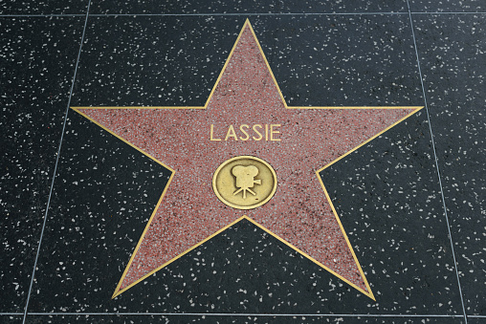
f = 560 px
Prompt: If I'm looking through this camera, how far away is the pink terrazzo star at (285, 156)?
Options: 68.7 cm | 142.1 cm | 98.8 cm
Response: 142.1 cm

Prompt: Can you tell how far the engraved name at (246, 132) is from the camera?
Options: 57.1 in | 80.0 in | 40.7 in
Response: 57.1 in

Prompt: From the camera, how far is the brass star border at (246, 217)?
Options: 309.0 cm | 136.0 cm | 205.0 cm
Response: 136.0 cm

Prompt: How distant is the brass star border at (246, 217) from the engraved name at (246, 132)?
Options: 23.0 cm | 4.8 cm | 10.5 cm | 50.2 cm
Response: 23.0 cm

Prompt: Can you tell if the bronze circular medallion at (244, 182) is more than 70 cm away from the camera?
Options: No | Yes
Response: Yes

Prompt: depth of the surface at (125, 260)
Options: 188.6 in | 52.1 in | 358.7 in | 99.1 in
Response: 52.1 in

